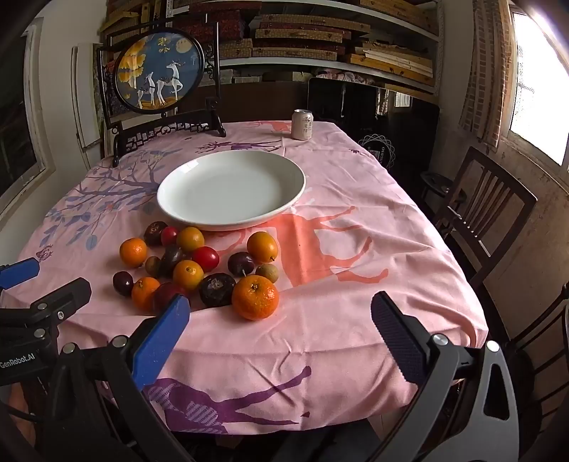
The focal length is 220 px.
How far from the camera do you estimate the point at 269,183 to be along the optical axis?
0.397 metres

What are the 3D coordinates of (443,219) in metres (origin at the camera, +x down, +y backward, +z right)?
(-0.052, -0.717, 0.665)

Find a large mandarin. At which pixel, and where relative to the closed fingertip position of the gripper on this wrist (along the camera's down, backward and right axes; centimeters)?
(255,297), offset (2.3, -6.4, -2.5)

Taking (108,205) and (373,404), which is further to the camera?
(108,205)

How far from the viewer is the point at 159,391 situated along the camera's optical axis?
0.132 metres

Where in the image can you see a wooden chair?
[487,210]

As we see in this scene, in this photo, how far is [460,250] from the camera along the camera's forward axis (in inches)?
42.41

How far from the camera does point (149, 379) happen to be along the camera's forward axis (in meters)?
0.058

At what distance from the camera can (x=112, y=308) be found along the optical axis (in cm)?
19.1

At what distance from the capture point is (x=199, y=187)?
0.386m

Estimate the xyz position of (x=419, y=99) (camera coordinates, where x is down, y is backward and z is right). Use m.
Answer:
(-0.896, -1.054, 0.931)

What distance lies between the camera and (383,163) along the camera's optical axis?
134.3cm

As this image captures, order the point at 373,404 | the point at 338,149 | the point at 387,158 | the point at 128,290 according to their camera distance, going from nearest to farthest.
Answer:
1. the point at 373,404
2. the point at 128,290
3. the point at 338,149
4. the point at 387,158

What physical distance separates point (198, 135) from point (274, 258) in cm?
60.5

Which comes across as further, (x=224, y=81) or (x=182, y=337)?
(x=224, y=81)

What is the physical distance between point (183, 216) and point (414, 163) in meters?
1.576

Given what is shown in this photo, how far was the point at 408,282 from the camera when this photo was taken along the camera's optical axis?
9.12 inches

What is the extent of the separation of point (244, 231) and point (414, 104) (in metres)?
1.490

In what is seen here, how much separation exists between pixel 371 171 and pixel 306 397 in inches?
17.75
